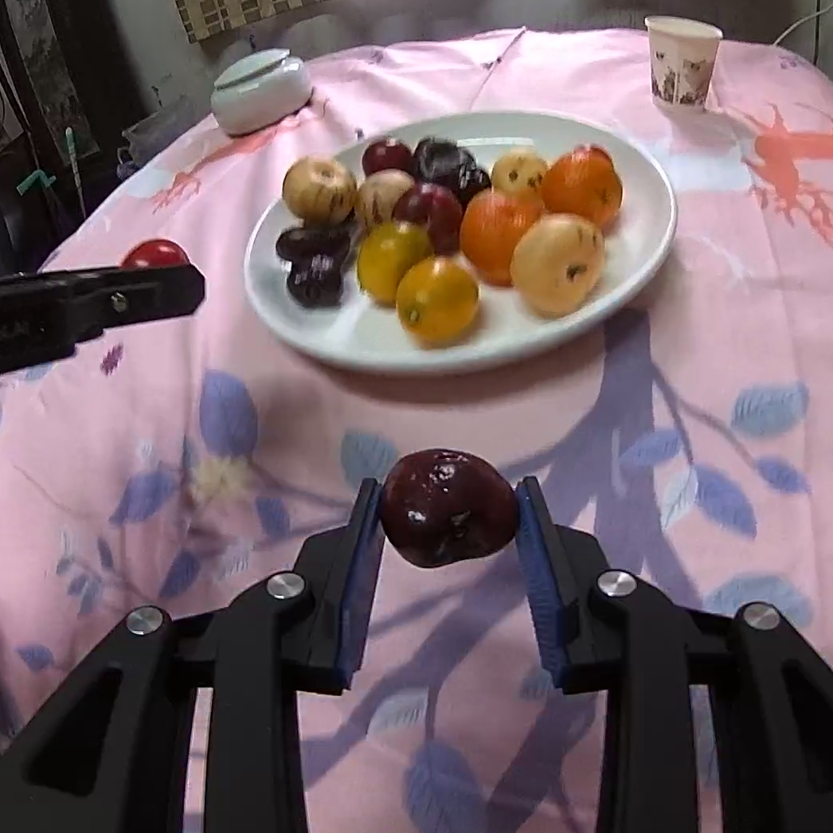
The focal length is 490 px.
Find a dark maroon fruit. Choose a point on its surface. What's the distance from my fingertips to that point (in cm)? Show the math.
Where the fingertips would meet: at (457, 504), depth ~ 12.9 cm
Dark maroon fruit: at (448, 508), depth ~ 10.7 cm
Forward = object depth - fingertip depth = 10.7 - 12.9 = -2.2 cm
Right of the fingertips ~ -0.2 cm
Down from the fingertips ~ -0.5 cm
Total distance = sqrt(forward**2 + right**2 + down**2) = sqrt((-2.2)**2 + (-0.2)**2 + (-0.5)**2) = 2.3 cm
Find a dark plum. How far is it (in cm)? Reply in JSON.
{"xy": [315, 281], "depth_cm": 25.4}
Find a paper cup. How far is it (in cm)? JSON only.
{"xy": [682, 48], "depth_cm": 31.8}
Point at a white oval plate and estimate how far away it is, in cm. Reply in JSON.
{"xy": [360, 335], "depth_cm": 25.0}
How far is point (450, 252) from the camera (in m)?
0.28
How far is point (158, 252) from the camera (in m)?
0.15
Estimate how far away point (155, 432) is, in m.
0.24
